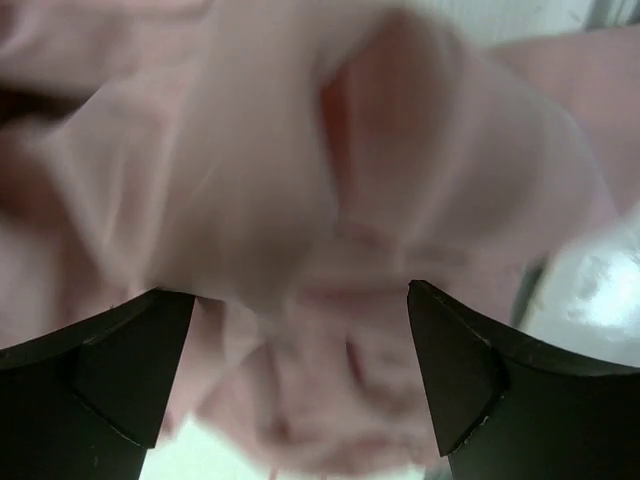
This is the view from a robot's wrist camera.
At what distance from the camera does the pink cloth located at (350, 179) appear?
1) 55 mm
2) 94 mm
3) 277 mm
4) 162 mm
4) 162 mm

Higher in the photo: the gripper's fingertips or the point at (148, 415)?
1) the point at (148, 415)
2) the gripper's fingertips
2) the gripper's fingertips

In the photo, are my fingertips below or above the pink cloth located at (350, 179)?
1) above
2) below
2) below

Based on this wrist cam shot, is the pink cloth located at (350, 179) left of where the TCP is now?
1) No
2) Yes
1) No

